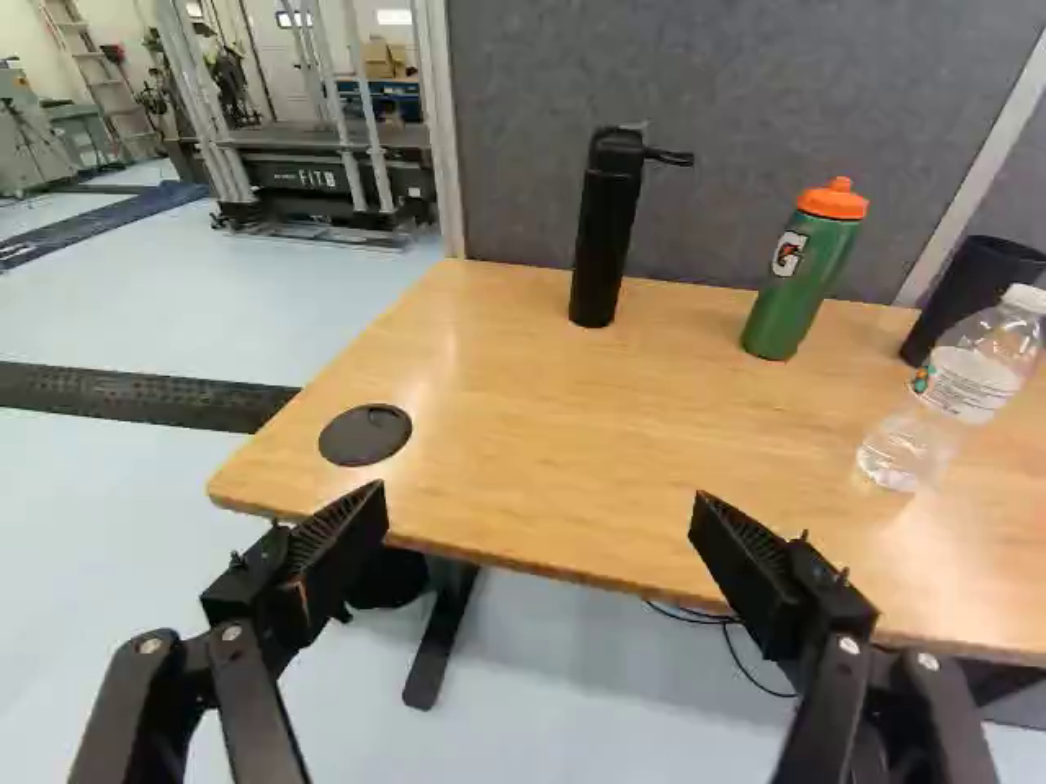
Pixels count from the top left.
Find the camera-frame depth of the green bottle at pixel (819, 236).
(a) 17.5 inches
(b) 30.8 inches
(a) 17.5 inches

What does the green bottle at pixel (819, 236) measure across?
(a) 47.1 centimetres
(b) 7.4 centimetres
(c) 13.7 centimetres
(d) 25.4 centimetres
(b) 7.4 centimetres

